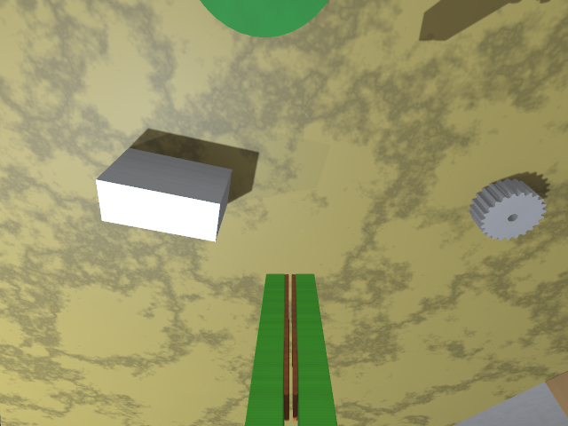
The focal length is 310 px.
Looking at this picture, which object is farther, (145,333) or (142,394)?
(142,394)

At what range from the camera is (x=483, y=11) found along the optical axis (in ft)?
0.66

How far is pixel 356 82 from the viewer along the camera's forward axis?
229 mm

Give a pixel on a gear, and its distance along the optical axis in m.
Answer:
[507, 209], 0.261 m

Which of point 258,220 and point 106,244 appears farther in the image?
point 106,244

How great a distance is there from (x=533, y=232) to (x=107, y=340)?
524 millimetres

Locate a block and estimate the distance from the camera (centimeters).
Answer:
(164, 194), 22.6 centimeters

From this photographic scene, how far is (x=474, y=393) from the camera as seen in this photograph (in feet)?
1.60

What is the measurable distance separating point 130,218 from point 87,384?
0.43 meters

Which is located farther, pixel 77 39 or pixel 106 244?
pixel 106 244

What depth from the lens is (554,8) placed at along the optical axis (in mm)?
199

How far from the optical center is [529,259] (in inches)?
12.72

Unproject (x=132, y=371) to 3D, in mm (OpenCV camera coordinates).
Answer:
(-231, 242, 481)

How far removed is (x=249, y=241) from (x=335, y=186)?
0.342 feet

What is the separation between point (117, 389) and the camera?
516mm

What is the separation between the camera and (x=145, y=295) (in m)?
0.38

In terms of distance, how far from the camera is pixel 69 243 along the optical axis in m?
0.33

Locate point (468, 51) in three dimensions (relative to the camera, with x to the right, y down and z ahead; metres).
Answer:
(0.126, -0.110, 0.215)

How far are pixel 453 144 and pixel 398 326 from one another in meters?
0.24
